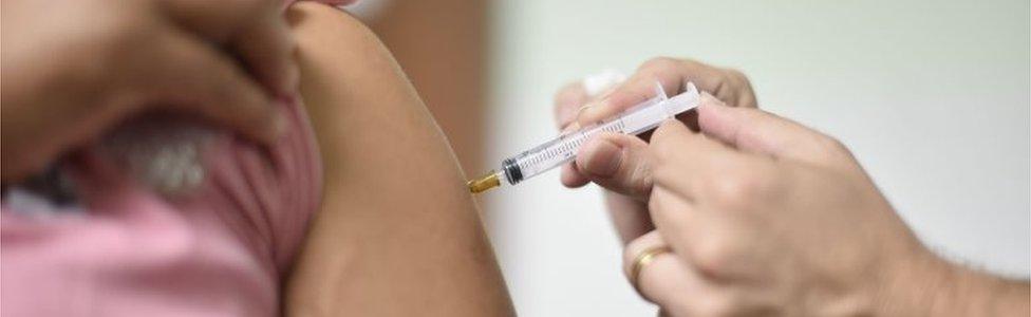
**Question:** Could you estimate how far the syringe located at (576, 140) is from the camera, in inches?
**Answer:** Somewhere near 28.9 inches.

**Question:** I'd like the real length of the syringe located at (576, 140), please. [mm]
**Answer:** I'd put the syringe located at (576, 140) at 115 millimetres.

